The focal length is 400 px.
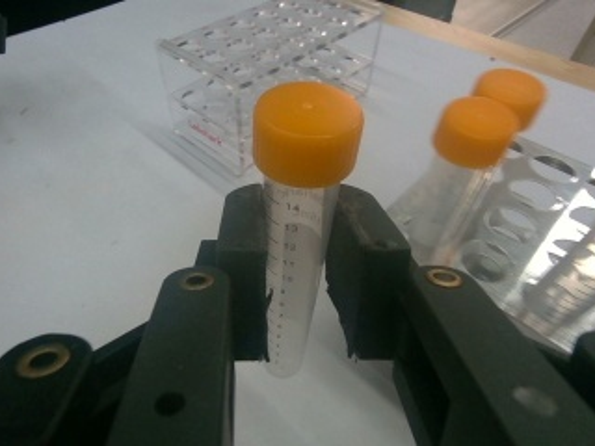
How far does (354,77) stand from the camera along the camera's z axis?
0.334m

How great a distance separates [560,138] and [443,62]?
0.134 metres

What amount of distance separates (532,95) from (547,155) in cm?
8.2

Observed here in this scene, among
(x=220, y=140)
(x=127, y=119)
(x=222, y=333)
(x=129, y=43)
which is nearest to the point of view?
(x=222, y=333)

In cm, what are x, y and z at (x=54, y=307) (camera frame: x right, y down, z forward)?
(-13.1, 4.6, 20.6)

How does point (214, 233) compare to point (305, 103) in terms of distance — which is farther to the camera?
point (214, 233)

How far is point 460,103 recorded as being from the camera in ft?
0.401

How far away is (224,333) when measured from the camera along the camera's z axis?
60mm

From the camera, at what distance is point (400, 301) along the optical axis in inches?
3.20

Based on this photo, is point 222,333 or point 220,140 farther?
point 220,140

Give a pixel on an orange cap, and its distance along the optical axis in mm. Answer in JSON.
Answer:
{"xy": [305, 131], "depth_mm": 67}

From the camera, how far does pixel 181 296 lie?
6.8cm

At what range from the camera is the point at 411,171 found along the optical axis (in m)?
0.296

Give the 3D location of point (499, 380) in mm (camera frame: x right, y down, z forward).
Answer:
(26, 20, 54)

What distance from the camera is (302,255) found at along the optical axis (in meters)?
0.090

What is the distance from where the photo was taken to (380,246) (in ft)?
0.261

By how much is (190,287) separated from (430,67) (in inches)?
15.49

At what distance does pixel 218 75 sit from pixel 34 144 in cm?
16.7
